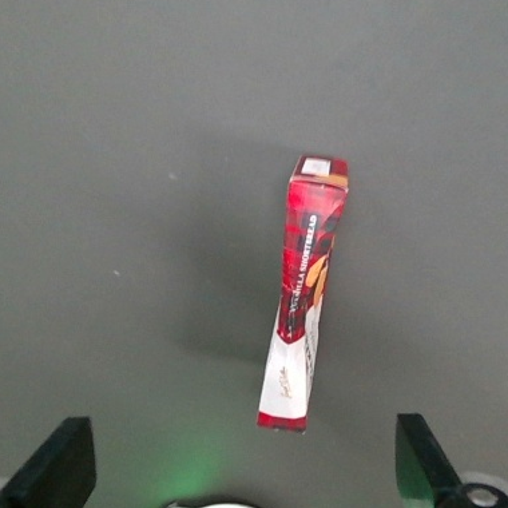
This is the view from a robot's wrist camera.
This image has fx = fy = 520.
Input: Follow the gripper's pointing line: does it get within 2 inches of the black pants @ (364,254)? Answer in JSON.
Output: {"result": null}
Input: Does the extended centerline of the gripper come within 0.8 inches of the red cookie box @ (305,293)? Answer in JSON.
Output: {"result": false}
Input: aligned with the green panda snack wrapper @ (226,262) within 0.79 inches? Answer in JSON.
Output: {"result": null}
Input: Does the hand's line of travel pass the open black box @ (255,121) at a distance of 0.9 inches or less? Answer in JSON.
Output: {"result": null}
